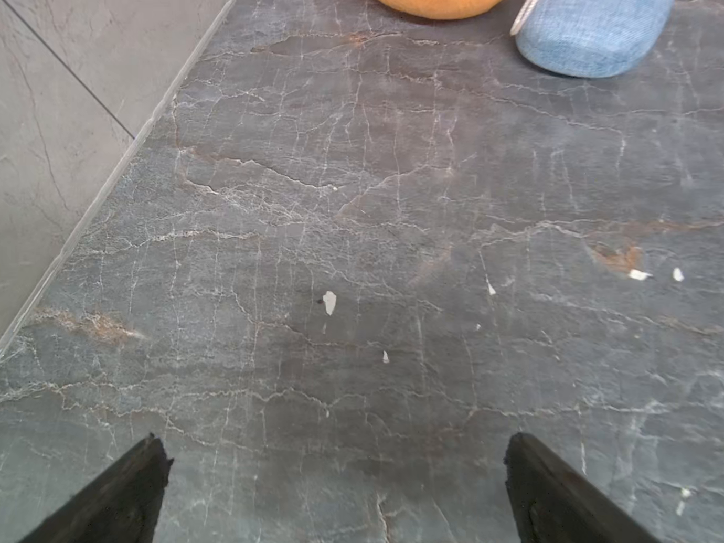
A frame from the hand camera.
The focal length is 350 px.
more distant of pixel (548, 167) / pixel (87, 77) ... Pixel (87, 77)
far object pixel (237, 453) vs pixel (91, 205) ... Pixel (91, 205)
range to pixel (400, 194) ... 7.1 inches
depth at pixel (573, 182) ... 6.8 inches
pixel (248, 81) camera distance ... 8.7 inches
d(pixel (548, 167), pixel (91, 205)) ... 10.6 inches
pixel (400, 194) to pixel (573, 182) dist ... 3.1 inches
